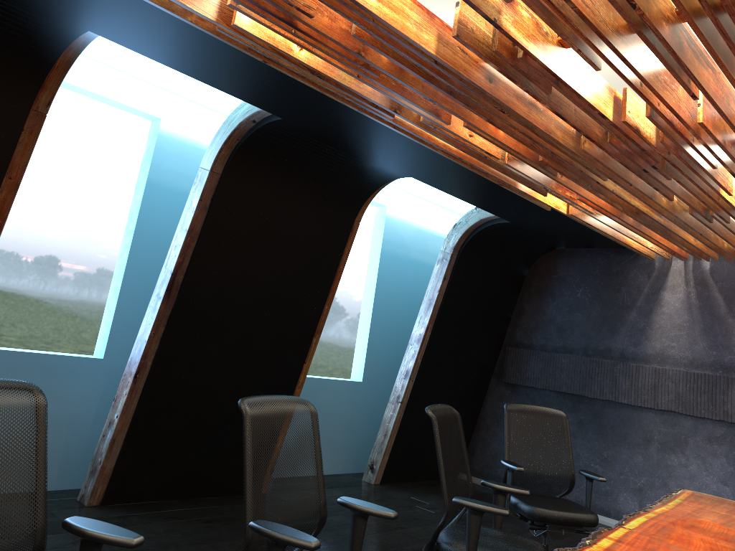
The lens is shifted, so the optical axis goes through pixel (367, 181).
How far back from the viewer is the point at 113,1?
10.8ft

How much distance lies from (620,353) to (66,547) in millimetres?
5860

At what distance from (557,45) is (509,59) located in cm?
27

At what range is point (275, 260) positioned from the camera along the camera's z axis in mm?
5558

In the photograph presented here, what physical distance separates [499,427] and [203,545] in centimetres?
465

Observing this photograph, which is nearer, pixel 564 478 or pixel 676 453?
pixel 564 478

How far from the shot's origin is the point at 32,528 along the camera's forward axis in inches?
81.4

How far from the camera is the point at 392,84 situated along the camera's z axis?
357cm

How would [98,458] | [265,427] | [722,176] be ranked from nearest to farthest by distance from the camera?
[265,427]
[722,176]
[98,458]

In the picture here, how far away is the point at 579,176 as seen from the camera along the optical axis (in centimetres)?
462

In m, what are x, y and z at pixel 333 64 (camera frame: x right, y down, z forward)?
(-0.18, -0.62, 3.35)

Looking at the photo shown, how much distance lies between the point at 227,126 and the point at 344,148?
95 centimetres

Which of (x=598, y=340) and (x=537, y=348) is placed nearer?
(x=598, y=340)

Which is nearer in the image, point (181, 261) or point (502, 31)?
point (502, 31)

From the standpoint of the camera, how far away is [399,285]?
27.4ft

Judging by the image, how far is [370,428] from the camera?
7779 millimetres

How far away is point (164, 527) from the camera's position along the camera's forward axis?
461 centimetres

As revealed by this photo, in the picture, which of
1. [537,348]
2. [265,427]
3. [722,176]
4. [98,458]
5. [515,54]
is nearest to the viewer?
[265,427]

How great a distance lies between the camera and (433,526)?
5753 millimetres

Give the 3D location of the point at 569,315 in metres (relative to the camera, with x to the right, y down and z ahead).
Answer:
(2.51, 1.67, 7.81)

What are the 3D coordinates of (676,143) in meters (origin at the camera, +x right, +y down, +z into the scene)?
(1.81, -0.22, 3.69)

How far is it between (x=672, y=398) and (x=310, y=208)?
14.6ft

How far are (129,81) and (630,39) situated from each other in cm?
448
